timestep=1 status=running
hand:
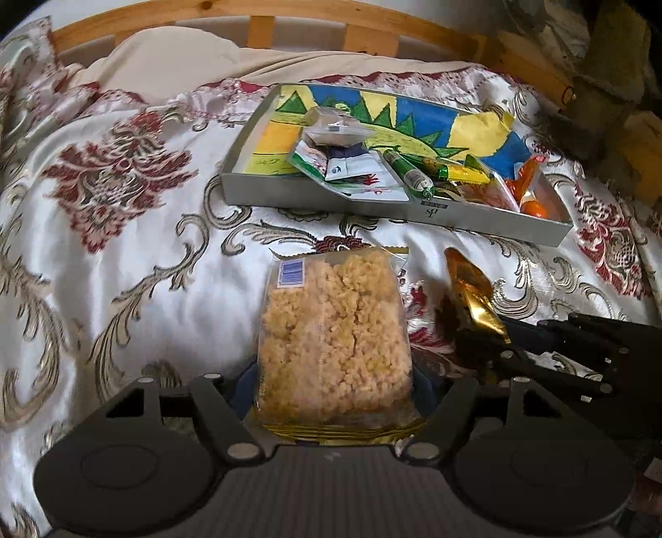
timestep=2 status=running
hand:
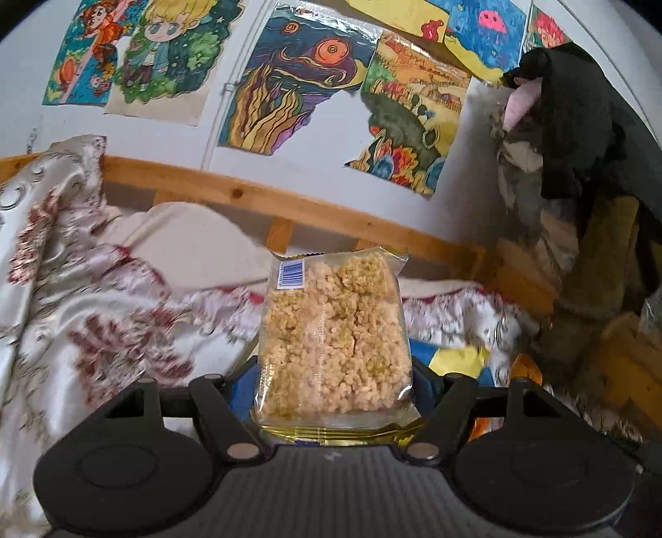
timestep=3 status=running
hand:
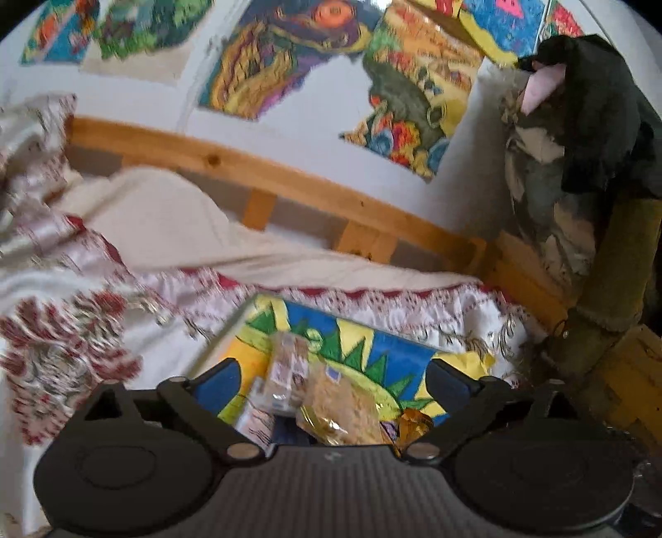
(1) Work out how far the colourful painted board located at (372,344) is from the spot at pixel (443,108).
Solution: 0.523 m
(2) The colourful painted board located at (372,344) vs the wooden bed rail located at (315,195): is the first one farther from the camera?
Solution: no
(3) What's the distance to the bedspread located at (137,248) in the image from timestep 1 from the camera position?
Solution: 0.203 m
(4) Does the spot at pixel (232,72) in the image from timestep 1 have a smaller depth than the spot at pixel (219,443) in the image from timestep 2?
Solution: no
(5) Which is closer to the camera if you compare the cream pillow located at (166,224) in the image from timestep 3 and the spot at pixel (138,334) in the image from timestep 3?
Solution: the spot at pixel (138,334) in the image from timestep 3
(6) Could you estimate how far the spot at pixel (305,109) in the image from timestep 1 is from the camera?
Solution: 0.377 m
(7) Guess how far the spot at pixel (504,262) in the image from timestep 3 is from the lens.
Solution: 0.645 m
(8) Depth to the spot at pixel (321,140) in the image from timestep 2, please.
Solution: 0.616 m
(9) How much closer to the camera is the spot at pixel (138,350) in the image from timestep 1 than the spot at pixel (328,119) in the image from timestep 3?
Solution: 0.383 m
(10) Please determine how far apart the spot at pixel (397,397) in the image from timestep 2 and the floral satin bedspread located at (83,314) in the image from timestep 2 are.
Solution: 0.365 m
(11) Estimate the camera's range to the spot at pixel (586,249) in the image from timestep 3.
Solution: 0.387 m
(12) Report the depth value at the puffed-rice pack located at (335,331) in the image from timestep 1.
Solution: 0.141 m
